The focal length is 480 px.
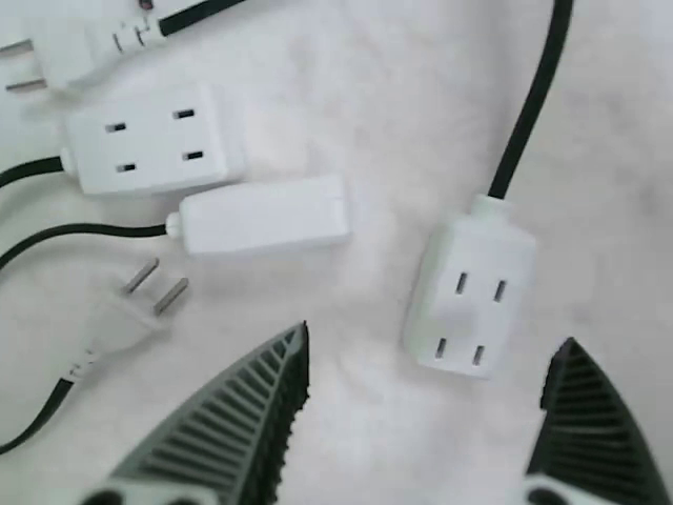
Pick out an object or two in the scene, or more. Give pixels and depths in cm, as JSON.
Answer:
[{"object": "loose two-prong plug", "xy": [131, 314], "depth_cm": 14.9}, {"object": "outlet socket", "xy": [463, 300], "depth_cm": 14.9}]

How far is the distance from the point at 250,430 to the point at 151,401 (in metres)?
0.094

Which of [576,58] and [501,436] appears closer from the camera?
[576,58]

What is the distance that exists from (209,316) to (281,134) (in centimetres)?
6.5

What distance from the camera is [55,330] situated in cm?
16.7

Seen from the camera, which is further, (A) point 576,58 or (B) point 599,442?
(A) point 576,58

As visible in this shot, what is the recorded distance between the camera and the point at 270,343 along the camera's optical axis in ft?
0.386

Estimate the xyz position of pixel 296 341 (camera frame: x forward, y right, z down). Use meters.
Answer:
(0.120, -0.007, 0.023)

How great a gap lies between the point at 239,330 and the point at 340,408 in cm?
4.4

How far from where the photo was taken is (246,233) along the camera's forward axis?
0.126m

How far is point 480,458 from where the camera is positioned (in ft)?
0.551

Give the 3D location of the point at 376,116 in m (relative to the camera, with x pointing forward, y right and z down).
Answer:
(0.137, 0.015, -0.038)

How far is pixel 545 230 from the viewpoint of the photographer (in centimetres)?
14.2

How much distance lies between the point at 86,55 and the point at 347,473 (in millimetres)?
160

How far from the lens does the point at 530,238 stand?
0.142 metres

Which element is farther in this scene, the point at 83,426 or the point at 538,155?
the point at 83,426

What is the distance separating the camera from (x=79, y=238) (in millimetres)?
157

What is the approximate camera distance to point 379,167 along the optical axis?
0.141m
